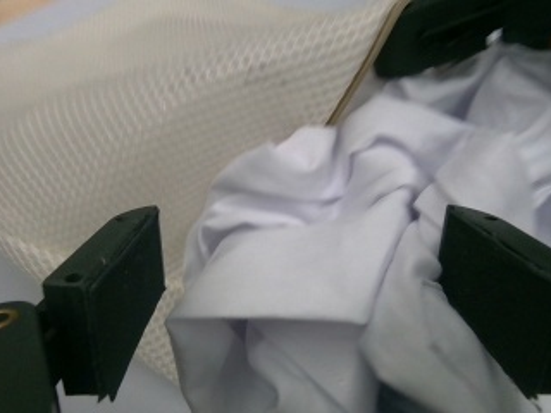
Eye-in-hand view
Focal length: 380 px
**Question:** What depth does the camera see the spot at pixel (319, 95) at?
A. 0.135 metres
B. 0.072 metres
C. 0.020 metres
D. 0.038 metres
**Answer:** A. 0.135 metres

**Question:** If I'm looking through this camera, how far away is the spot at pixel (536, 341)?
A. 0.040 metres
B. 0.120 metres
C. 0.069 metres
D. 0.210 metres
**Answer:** C. 0.069 metres

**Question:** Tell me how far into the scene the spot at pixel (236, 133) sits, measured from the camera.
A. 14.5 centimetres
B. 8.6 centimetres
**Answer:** A. 14.5 centimetres

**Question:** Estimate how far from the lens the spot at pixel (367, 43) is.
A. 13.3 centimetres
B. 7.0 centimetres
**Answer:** A. 13.3 centimetres

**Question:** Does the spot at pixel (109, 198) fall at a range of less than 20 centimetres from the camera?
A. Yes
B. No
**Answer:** A. Yes

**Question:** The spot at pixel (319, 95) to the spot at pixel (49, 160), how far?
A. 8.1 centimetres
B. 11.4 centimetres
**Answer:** B. 11.4 centimetres

